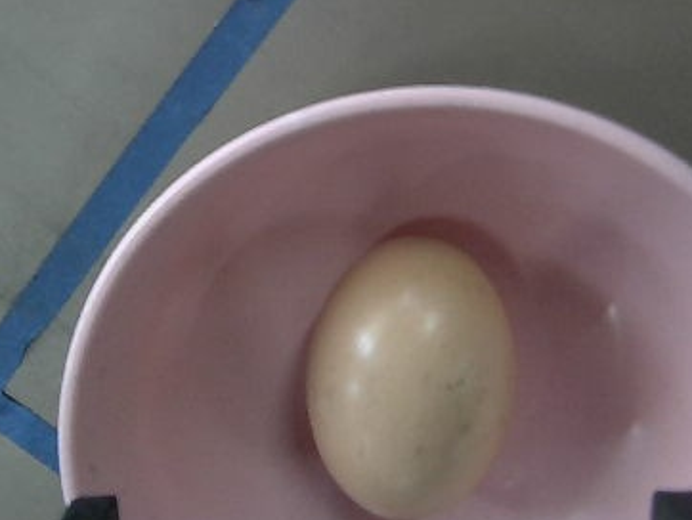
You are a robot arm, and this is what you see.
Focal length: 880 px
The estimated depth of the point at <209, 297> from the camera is 18.9 cm.
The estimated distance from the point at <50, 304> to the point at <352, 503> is 8.7 cm.
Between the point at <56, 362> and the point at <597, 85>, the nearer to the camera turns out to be the point at <597, 85>.
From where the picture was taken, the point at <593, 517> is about 19.8 cm away.
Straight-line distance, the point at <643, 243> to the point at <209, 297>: 8.8 cm.
